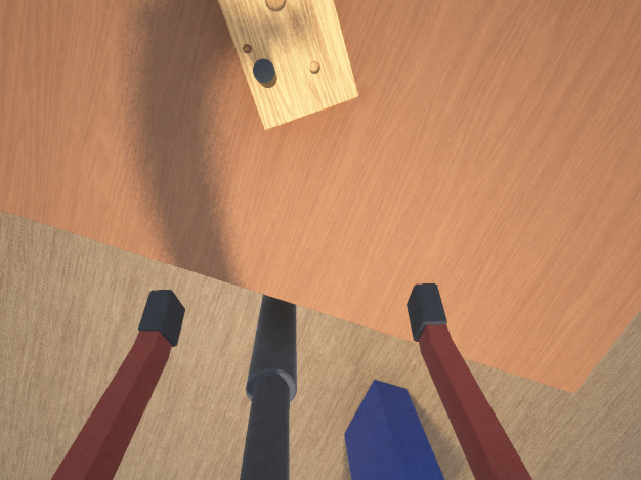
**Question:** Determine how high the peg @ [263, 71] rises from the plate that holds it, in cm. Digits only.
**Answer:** 5

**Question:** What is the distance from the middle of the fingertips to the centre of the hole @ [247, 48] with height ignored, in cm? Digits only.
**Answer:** 15

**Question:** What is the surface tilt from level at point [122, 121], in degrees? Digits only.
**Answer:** 0

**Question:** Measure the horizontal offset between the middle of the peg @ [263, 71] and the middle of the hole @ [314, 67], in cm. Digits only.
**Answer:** 6

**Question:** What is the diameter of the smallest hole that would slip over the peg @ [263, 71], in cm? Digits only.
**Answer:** 2

